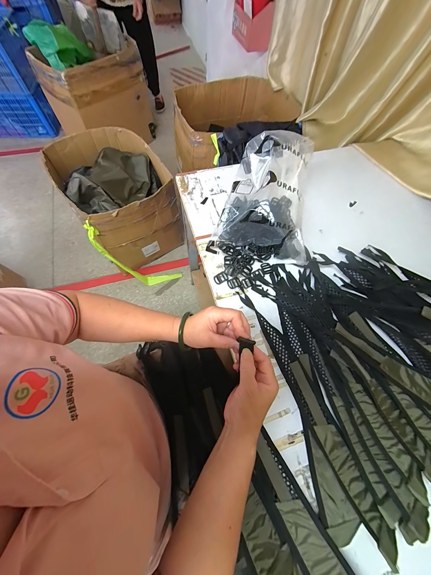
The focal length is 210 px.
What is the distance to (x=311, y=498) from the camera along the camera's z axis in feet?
1.22

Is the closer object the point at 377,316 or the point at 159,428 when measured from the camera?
the point at 159,428

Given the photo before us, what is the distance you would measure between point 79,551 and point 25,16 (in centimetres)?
272.3

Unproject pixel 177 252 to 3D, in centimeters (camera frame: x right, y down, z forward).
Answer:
(-25.8, -23.6, 141.5)

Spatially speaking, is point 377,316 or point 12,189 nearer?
point 377,316

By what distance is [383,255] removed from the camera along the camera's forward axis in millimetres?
573

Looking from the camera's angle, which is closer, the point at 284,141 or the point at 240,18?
the point at 284,141

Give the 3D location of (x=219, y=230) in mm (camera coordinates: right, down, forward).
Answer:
(12, -159, 586)

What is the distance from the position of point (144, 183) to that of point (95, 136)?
0.36 m

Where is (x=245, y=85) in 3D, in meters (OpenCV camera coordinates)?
(0.184, -1.228, 1.272)

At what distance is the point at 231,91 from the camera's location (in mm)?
1284

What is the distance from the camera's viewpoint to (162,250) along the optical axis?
1338 mm

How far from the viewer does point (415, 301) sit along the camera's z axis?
1.604ft

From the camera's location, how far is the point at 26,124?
1.64m

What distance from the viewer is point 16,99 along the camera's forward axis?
149.2cm

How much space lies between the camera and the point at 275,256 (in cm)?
56.3

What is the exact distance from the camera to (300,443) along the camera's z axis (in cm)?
40.7

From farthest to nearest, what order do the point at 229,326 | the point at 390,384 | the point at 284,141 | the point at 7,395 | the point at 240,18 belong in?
1. the point at 240,18
2. the point at 284,141
3. the point at 390,384
4. the point at 229,326
5. the point at 7,395

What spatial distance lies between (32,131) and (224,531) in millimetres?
2589

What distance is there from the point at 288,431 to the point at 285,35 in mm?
1768

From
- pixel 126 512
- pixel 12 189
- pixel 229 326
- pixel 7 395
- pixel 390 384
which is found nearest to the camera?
pixel 7 395

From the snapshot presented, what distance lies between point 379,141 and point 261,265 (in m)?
0.77

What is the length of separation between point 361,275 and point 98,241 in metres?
1.06
